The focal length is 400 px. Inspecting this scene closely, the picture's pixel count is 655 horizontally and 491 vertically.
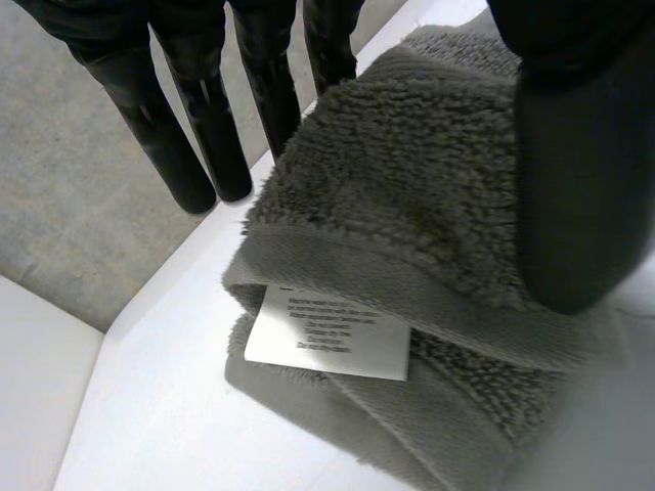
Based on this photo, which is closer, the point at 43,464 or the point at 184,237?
the point at 43,464

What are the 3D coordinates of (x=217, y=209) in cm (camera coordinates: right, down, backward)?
(-17.0, -6.1, -61.5)

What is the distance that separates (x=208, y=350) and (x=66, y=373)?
0.309 m

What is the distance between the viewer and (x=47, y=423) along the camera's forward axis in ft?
1.354

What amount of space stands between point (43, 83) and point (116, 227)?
0.210 m

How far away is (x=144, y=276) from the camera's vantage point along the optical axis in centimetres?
63.9

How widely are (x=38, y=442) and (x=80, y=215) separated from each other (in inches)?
12.55

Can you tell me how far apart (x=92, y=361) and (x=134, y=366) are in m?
0.185

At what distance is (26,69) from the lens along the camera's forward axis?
514mm

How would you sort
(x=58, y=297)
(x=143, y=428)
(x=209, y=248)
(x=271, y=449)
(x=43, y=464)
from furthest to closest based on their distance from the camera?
1. (x=58, y=297)
2. (x=209, y=248)
3. (x=43, y=464)
4. (x=143, y=428)
5. (x=271, y=449)

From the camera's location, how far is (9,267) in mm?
571

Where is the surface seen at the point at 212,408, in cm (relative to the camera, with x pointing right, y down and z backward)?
(-7.2, 9.9, -24.8)

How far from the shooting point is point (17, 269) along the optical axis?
0.576 m

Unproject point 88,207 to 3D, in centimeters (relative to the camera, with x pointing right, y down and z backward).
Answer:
(-35.1, -6.1, -58.4)

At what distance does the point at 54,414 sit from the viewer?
16.88 inches

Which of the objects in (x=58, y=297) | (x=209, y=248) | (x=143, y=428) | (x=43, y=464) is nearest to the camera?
(x=143, y=428)

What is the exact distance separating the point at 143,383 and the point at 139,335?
0.407 ft

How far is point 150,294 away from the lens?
1.850 feet

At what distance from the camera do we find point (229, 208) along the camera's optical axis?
0.562 meters

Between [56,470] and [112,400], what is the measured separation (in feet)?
0.248

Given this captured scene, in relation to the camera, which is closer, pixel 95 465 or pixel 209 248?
pixel 95 465

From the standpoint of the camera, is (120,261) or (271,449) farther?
(120,261)

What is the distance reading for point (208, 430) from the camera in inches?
9.30
